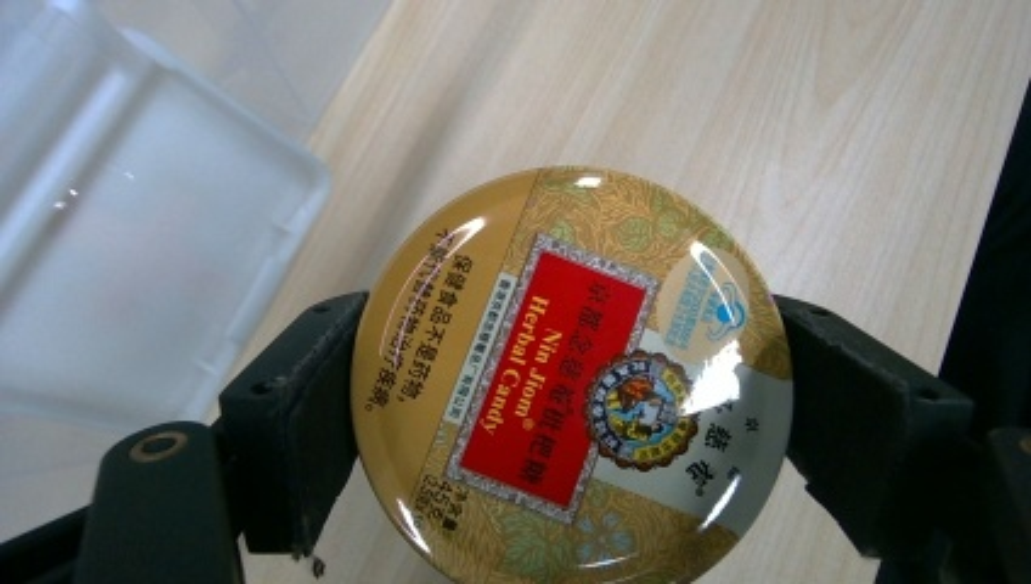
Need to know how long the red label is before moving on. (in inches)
1.3

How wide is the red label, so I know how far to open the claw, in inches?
0.5

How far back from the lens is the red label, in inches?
3.0

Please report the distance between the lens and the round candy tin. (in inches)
3.1

